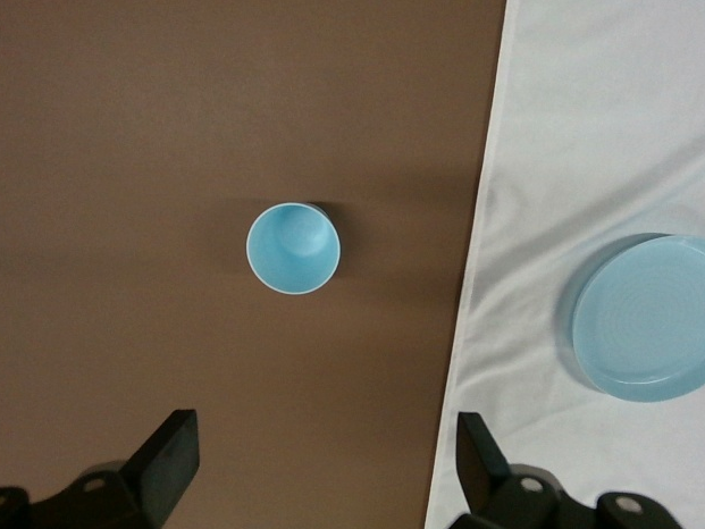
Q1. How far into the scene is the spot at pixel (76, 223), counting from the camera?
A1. Its depth is about 43.3cm.

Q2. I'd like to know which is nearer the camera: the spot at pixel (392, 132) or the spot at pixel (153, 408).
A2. Looks like the spot at pixel (392, 132).

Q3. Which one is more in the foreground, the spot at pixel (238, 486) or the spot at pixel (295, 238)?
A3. The spot at pixel (295, 238) sits closer.

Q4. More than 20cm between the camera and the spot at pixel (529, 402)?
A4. Yes.

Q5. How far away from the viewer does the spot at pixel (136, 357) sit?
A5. About 47.0cm from the camera.

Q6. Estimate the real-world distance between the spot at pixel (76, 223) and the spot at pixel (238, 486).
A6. It comes to 34.3cm.

